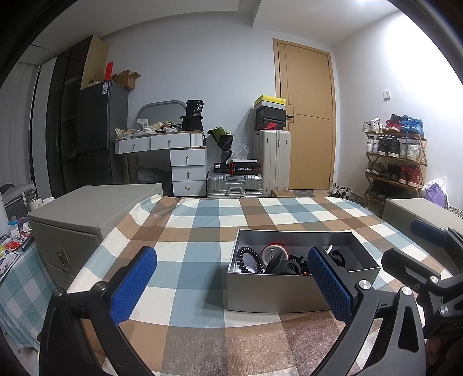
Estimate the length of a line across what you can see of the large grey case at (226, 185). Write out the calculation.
Actual size ~ 47.8 cm
Edge pixels: (206, 185), (263, 186)
Size in the image = sqrt((263 - 206)**2 + (186 - 185)**2) = 57 px
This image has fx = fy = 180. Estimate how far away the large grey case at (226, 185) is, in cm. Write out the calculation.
Distance = focal length * actual size / size in the image = 180 * 47.8 / 57 = 150.9 cm
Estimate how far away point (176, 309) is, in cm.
18.0
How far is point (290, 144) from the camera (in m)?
1.623
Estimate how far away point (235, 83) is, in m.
1.833
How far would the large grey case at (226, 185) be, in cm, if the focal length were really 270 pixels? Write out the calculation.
Distance = focal length * actual size / size in the image = 270 * 47.8 / 57 = 226.4 cm
